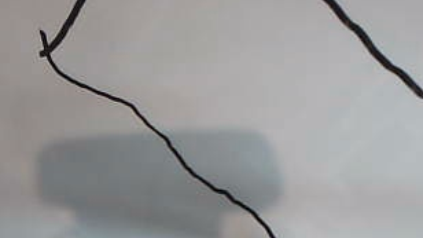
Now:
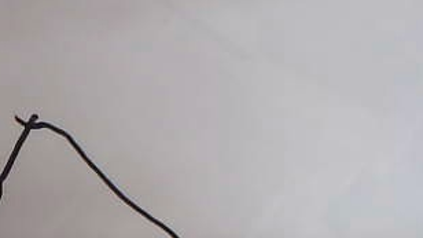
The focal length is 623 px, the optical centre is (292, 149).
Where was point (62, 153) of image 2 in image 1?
out of view
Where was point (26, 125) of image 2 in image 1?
out of view
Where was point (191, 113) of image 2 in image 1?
out of view
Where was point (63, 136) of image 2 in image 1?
out of view
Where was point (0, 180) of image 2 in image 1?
out of view
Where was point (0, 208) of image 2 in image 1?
out of view
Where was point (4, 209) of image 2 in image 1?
out of view
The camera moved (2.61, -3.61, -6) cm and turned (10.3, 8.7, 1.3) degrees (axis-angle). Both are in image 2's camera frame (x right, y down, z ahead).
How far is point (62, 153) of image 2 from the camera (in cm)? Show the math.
Same point in image 1: out of view, so can't triangulate
Estimated depth ≈ 21.2 cm
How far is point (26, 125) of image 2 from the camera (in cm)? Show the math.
Same point in image 1: out of view, so can't triangulate
Estimated depth ≈ 21.3 cm
